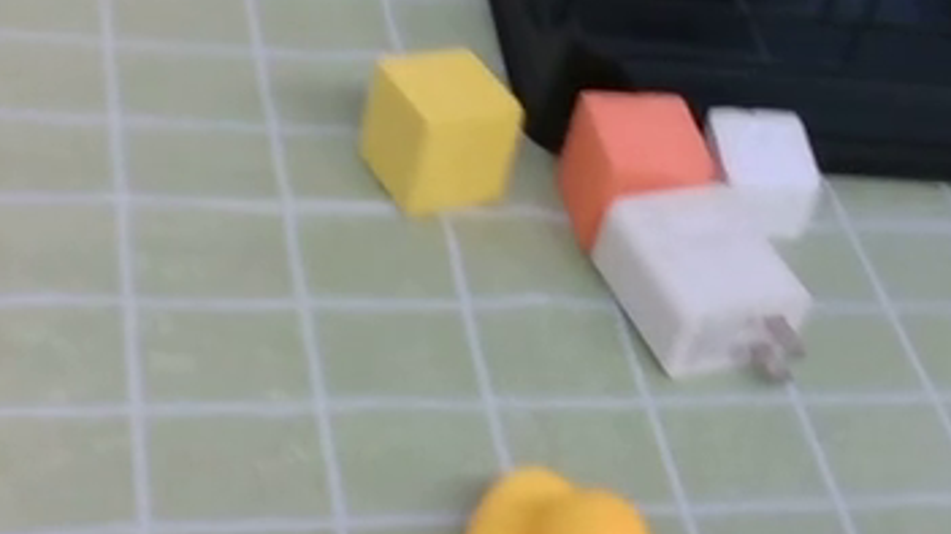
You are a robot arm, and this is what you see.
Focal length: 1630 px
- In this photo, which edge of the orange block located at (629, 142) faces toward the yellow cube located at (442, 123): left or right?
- left
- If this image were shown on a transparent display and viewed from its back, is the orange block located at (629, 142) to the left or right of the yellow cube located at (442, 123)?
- left
